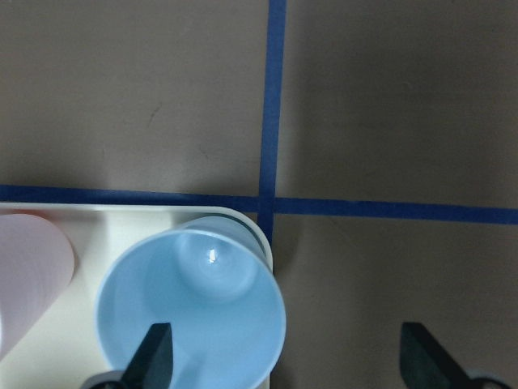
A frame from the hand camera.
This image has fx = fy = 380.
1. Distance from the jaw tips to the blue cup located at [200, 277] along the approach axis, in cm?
Around 7.4 cm.
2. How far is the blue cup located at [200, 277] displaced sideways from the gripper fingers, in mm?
Left 51 mm.
